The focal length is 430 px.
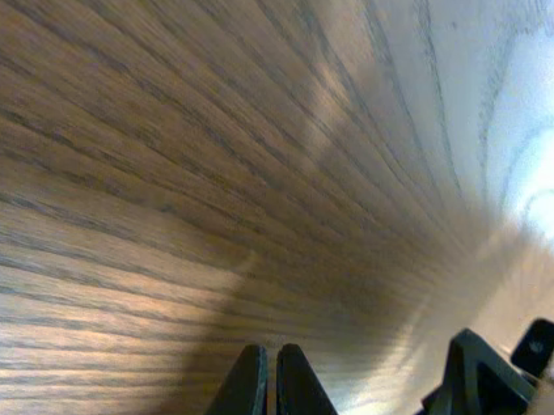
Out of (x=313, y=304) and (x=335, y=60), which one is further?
(x=313, y=304)

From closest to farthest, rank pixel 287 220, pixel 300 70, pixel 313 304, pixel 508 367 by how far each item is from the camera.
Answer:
pixel 300 70, pixel 287 220, pixel 313 304, pixel 508 367

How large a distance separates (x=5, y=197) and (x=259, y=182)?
2.10 inches

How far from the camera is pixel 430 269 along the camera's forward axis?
23.7cm

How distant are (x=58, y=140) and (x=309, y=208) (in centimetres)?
7.3

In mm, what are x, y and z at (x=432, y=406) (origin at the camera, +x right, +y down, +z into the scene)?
(99, 126, 267)

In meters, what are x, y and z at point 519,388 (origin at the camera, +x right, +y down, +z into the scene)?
(0.140, 0.104, 0.244)

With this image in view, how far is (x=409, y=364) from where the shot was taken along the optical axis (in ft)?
1.17

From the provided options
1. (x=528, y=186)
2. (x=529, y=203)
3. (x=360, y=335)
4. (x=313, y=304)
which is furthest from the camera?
(x=529, y=203)

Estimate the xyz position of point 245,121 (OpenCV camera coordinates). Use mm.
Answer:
(-7, -18, 89)

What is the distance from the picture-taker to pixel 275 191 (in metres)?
0.11

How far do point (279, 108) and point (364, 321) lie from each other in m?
0.15

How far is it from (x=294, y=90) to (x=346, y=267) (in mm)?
88

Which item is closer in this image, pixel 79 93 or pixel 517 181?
pixel 79 93

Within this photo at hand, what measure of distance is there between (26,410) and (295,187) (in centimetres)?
8.2

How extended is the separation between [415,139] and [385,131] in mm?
20

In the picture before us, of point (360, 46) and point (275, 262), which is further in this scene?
point (275, 262)

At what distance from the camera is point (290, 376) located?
7.5cm

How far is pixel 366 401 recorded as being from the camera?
1.095 feet

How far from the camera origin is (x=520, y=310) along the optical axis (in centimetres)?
71.2

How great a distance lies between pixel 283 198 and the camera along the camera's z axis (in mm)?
112

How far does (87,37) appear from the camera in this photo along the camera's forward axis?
6.0cm

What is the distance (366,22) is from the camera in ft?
0.31
